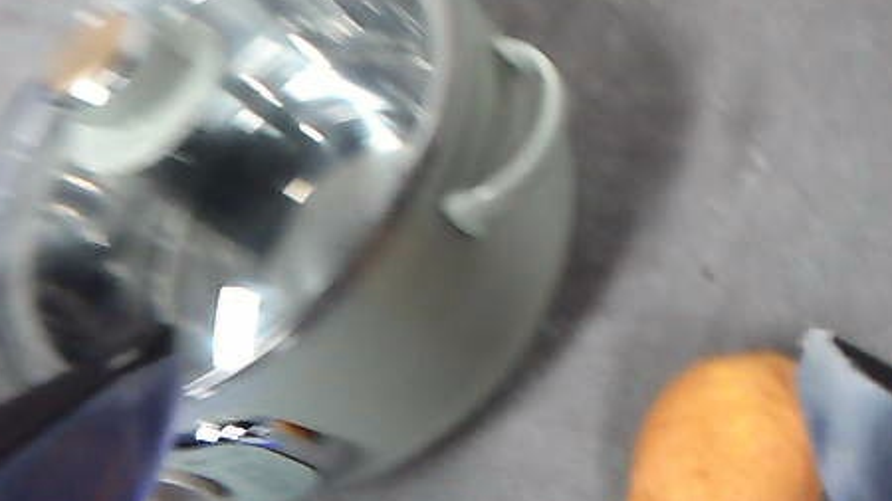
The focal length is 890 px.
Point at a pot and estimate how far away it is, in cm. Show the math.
Location: (399, 337)
Endpoints: (68, 29), (480, 406)
Size in the image = √((480 - 68)² + (406 - 29)²) = 558 px
Actual size ≈ 21.5 cm
Depth = focal length · actual size / size in the image = 890 · 21.5 / 558 = 34.3 cm
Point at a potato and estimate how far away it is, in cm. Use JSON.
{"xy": [724, 486], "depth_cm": 28.0}
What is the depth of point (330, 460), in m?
0.332
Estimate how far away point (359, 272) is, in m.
0.291
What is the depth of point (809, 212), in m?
0.374
